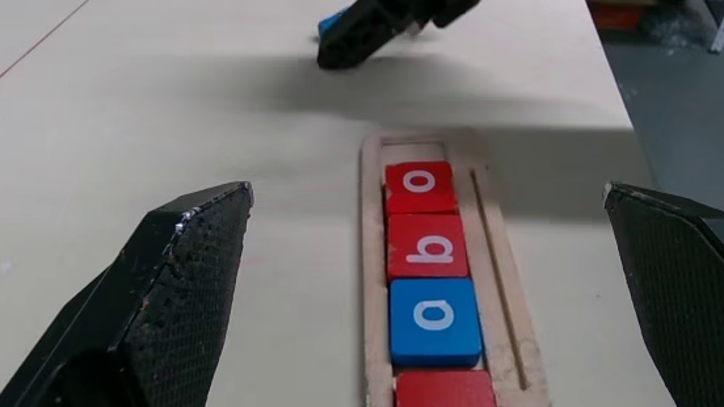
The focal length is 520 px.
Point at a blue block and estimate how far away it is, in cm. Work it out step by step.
Location: (436, 326)
Edges: (390, 322), (478, 322)
Size in pixels = 478 − 390 = 88 px
Real size ≈ 3.1 cm
Distance = focal length × real size / size in pixels = 520 × 3.1 / 88 = 18.3 cm
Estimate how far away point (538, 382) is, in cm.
17.1
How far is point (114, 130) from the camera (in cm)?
28.3
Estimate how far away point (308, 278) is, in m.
0.209
